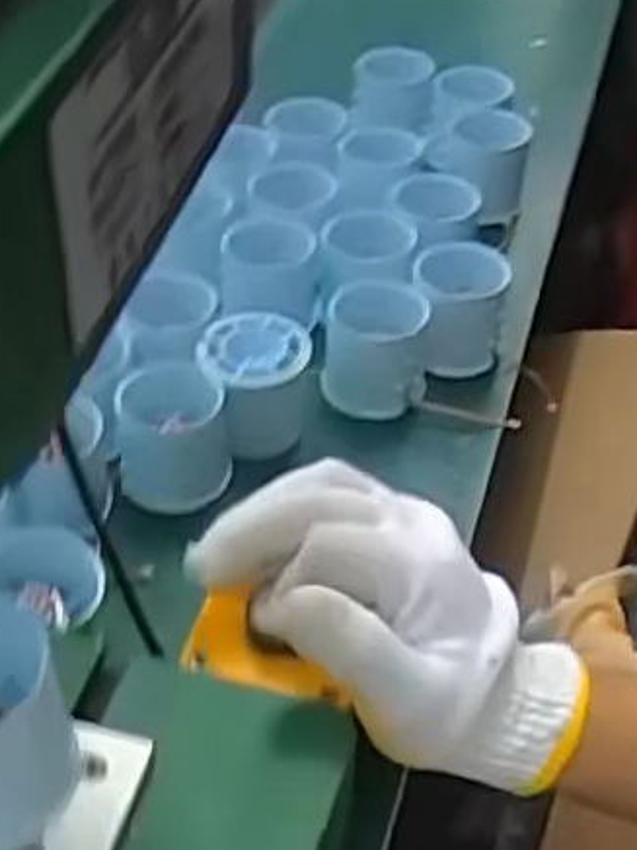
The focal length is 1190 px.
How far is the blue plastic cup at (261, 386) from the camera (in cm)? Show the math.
Endpoints: (255, 311), (255, 461)
Actual span ~ 7.5 cm
Apparent span = 461 - 311 = 150 px
Depth = focal length * actual span / apparent span = 1190 * 7.5 / 150 = 59.5 cm
